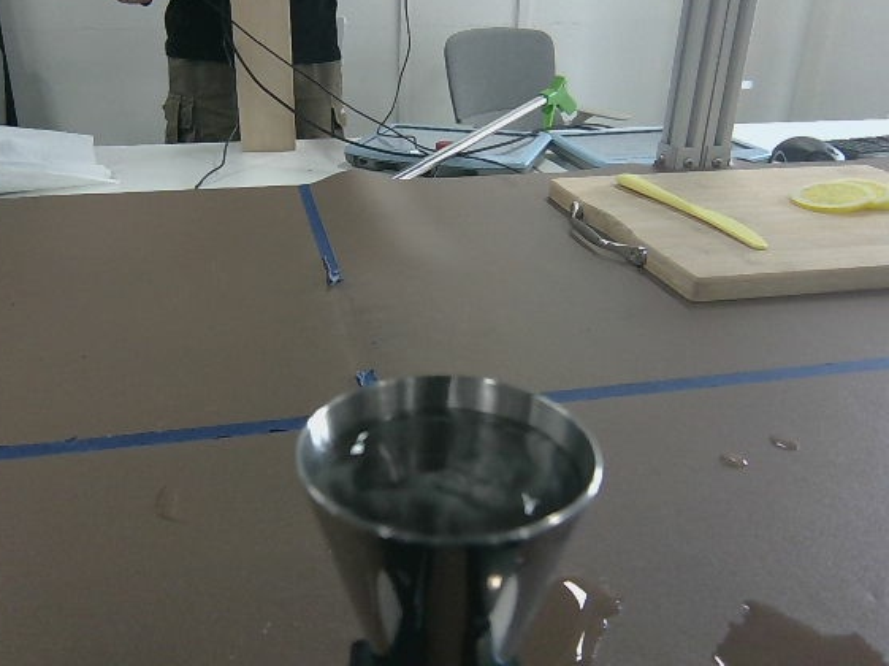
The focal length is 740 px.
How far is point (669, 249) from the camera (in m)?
0.493
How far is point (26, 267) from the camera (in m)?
0.511
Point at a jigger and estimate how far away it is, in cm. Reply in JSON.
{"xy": [450, 484], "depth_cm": 18.0}
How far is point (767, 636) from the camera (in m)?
0.229
